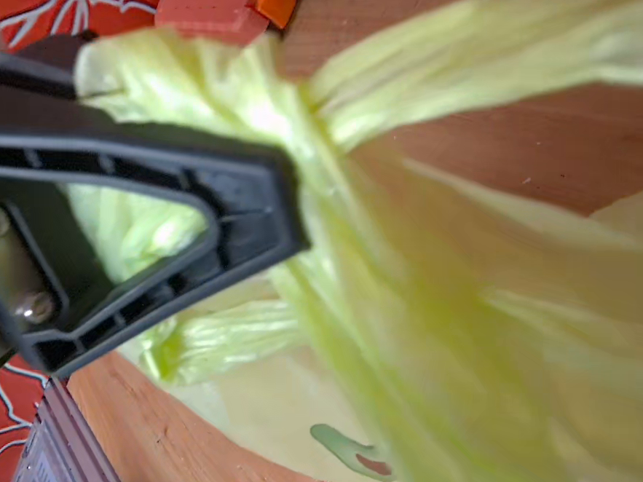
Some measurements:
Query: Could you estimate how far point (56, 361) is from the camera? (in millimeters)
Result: 100 mm
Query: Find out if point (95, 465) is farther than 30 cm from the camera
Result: yes
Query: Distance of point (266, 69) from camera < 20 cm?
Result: yes
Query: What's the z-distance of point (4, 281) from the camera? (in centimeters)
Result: 9.0 cm
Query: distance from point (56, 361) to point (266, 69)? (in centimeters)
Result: 7.8 cm
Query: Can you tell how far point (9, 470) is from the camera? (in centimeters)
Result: 65.9 cm
